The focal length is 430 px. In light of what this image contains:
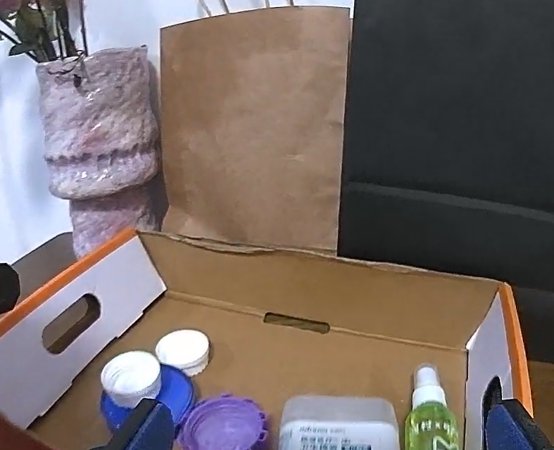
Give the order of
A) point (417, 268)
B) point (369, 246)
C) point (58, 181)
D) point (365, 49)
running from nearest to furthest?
point (365, 49) < point (417, 268) < point (369, 246) < point (58, 181)

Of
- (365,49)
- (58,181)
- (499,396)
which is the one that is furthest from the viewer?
(58,181)

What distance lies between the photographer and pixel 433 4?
0.254 metres

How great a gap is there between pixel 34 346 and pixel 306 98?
0.287 m

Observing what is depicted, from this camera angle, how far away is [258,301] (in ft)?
1.211

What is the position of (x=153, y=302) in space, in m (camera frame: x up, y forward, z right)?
(-0.070, 0.392, -0.117)

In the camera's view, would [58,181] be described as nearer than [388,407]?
No

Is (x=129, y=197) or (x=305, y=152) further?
(x=129, y=197)

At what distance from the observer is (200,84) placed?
15.61 inches

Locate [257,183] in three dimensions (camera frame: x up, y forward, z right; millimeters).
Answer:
(37, 385, -18)

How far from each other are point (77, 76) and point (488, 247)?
382mm

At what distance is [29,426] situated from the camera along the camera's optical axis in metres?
0.246

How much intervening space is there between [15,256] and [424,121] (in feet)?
2.422

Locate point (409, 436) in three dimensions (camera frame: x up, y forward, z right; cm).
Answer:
(-11.7, 21.1, 7.2)

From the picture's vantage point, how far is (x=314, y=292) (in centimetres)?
34.4

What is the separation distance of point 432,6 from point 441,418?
265 mm

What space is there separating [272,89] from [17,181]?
504mm

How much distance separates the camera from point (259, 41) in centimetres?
35.6

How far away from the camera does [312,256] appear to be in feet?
1.089

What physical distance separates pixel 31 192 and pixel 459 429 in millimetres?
671

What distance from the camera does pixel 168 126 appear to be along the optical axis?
0.434 m

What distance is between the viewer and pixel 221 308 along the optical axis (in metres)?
0.382

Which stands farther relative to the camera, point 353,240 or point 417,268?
point 353,240
